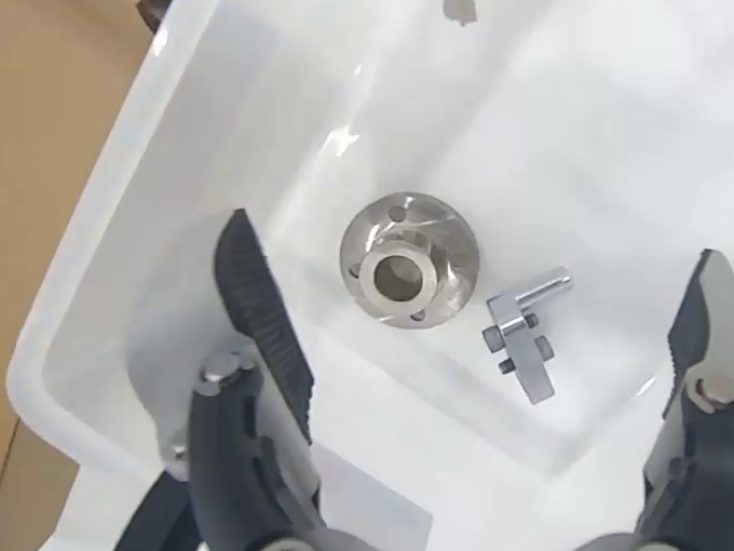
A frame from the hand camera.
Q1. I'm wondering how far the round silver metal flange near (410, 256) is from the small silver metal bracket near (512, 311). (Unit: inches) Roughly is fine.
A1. About 2 in apart.

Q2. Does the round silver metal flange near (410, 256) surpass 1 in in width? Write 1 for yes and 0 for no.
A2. 1

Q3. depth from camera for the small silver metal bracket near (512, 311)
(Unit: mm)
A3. 200 mm, roughly.

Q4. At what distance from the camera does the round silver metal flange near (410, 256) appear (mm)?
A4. The round silver metal flange near (410, 256) sits about 184 mm away.

